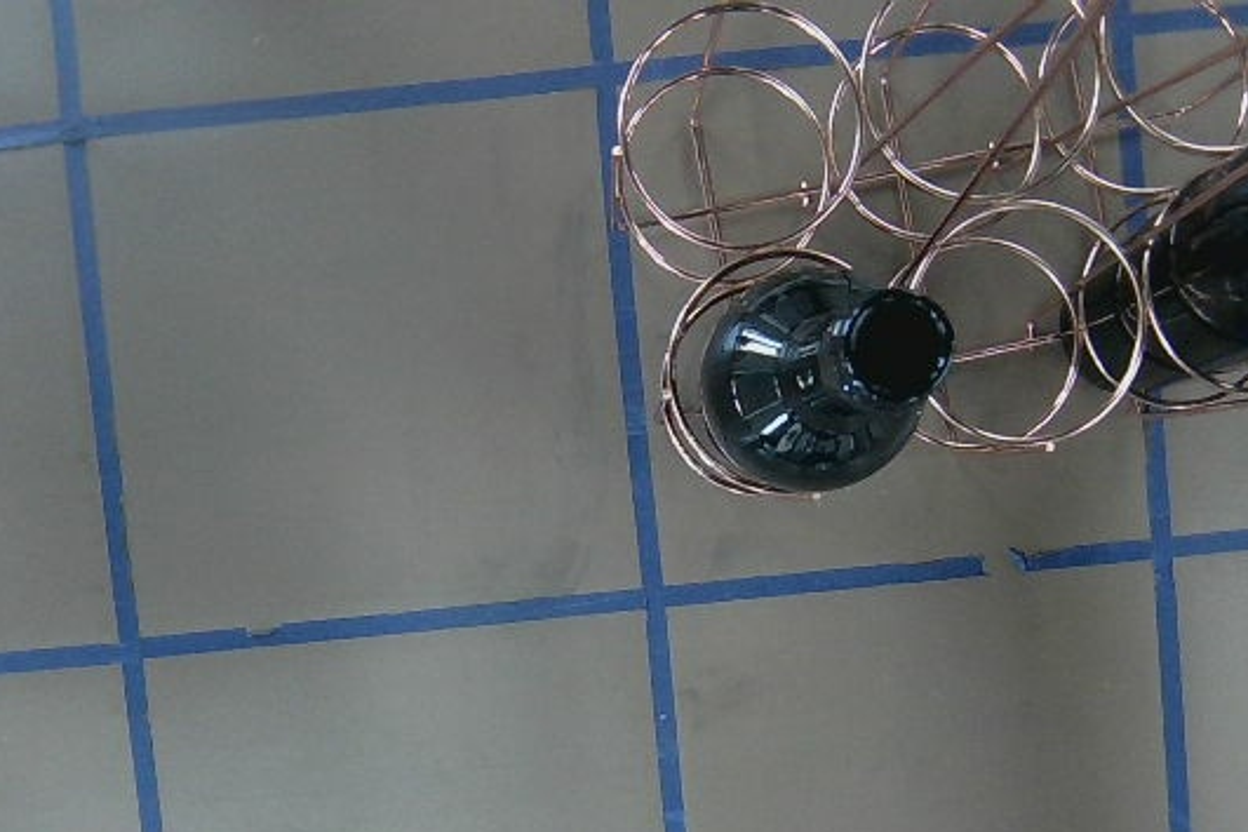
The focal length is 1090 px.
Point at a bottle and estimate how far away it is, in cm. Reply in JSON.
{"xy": [823, 365], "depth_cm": 26.8}
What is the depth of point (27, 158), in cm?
49.4
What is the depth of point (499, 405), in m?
0.50
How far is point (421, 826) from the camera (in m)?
0.51
